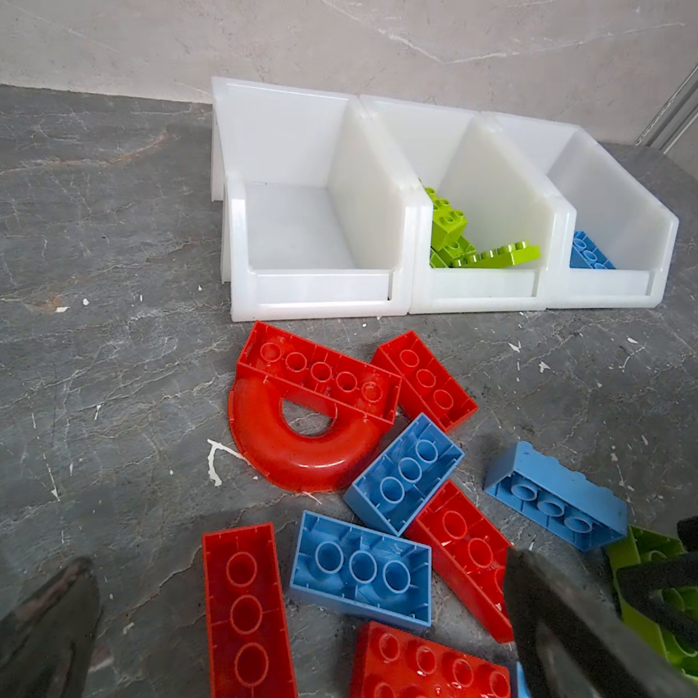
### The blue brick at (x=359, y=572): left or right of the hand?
right

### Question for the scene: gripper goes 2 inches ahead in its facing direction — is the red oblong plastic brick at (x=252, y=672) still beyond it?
nope

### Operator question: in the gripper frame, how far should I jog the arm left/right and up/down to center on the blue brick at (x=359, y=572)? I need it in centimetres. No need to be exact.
3 centimetres to the right, 9 centimetres down

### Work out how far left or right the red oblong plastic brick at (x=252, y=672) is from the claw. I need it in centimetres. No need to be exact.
2 centimetres to the left

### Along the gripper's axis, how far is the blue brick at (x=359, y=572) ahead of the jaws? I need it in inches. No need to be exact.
3 inches

